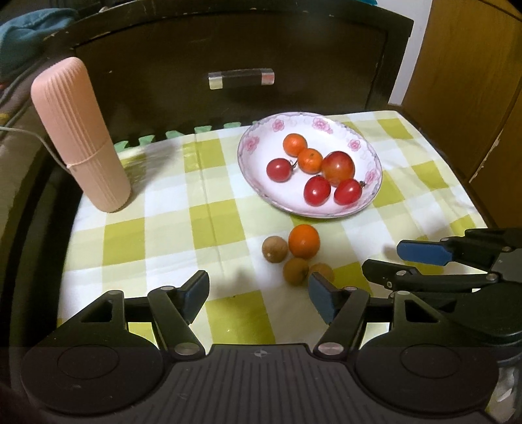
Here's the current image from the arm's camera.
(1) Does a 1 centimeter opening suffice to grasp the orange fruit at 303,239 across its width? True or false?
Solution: False
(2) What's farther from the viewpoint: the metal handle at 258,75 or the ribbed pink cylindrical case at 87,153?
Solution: The metal handle
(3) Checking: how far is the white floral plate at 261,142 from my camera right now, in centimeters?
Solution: Around 31.3 centimeters
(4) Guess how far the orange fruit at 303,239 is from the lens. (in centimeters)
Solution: Around 23.1 centimeters
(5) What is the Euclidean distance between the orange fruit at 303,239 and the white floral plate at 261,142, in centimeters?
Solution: Around 15.2 centimeters
